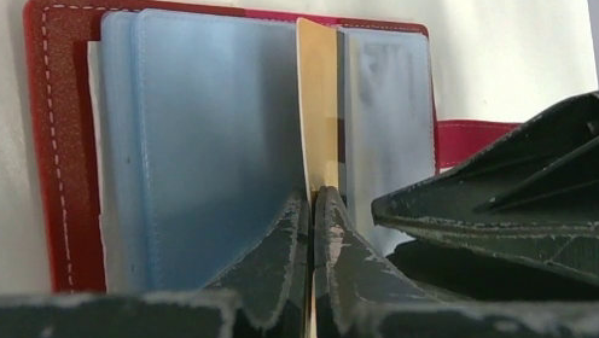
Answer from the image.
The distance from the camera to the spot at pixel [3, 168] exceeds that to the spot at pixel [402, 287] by 3.0 centimeters.
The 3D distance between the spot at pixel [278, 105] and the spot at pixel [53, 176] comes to 6.2 centimeters.
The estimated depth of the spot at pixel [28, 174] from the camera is 11.3 centimeters.
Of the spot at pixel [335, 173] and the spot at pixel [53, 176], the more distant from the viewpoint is the spot at pixel [335, 173].
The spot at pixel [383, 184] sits 18.4 centimeters from the camera.
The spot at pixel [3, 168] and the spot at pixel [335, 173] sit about 8.5 centimeters from each other.
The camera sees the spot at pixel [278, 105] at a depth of 14.9 centimeters.
